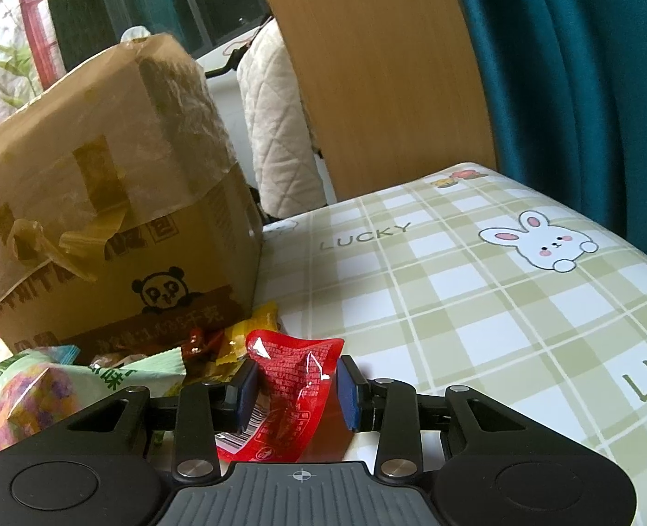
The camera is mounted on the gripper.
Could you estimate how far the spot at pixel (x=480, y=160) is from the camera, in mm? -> 511 millimetres
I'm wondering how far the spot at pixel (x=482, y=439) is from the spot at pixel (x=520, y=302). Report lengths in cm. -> 15.8 centimetres
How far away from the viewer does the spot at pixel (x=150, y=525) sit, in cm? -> 3.7 centimetres
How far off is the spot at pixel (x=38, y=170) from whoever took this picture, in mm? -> 187 millimetres
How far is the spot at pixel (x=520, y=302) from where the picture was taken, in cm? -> 19.1 centimetres
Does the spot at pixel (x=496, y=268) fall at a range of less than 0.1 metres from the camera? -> no
